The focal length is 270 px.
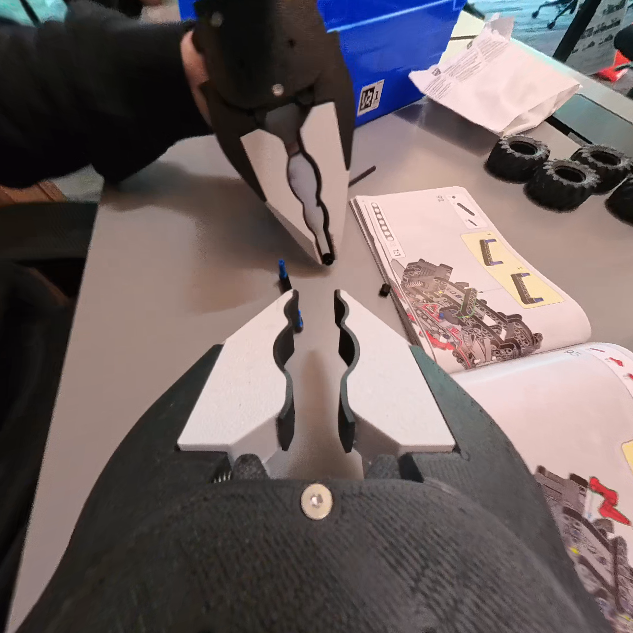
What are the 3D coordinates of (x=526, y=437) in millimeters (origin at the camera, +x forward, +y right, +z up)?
(152, 120, -69)

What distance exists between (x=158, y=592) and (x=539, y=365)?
0.219m

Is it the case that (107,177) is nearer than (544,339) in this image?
No

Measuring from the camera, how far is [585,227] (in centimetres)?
26.5

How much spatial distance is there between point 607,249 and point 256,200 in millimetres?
344

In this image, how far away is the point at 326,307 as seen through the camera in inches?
8.49

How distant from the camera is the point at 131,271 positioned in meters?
0.232

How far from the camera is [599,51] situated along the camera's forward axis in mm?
1704

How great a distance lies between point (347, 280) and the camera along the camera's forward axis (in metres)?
0.229

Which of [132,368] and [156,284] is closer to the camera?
[132,368]

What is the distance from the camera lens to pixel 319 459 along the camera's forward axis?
0.526ft

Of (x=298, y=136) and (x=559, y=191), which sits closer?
(x=298, y=136)

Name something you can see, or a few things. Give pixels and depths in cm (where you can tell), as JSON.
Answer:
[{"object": "blue bin", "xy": [383, 58], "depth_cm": 30.4}, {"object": "white paper bag", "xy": [497, 78], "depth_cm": 34.0}, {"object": "black pin", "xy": [327, 257], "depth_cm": 22.1}, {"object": "open instruction booklet", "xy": [462, 274], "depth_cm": 22.8}, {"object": "beam", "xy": [286, 282]}]

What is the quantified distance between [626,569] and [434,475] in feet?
0.582

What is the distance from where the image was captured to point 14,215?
0.313 metres

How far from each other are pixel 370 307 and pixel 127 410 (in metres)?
0.186

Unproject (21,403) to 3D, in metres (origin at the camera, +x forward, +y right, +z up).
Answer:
(0.171, -0.190, -0.056)

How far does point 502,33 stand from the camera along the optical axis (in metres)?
0.424
